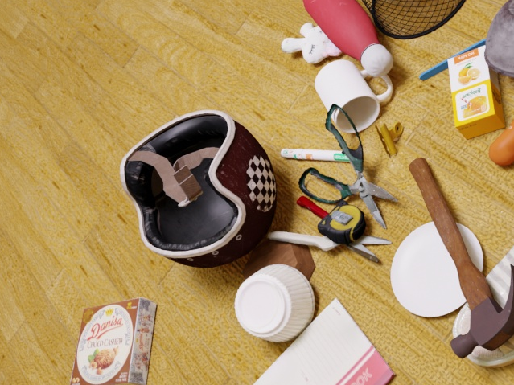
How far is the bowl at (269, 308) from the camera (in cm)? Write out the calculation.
Edges: (233, 303), (315, 303)
Actual size parallel to the image plane ≈ 11.7 cm
Apparent size = 315 - 233 = 82 px
Focal length ≈ 740 px
Distance from the camera = focal length · actual size / apparent size = 740 · 11.7 / 82 = 105.6 cm
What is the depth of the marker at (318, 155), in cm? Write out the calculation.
Edges: (280, 153), (347, 156)
Actual size parallel to the image plane ≈ 10.7 cm
Apparent size = √((347 - 280)² + (156 - 153)²) = 67 px
Distance from the camera = focal length · actual size / apparent size = 740 · 10.7 / 67 = 118.2 cm
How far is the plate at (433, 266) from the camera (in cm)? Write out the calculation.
Edges: (431, 221), (431, 317)
Actual size parallel to the image plane ≈ 12.9 cm
Apparent size = 317 - 221 = 96 px
Distance from the camera = focal length · actual size / apparent size = 740 · 12.9 / 96 = 99.4 cm
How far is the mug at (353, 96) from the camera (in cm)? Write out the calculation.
Edges: (314, 87), (392, 87)
Actual size parallel to the image plane ≈ 12.2 cm
Apparent size = 392 - 314 = 78 px
Distance from the camera = focal length · actual size / apparent size = 740 · 12.2 / 78 = 115.7 cm
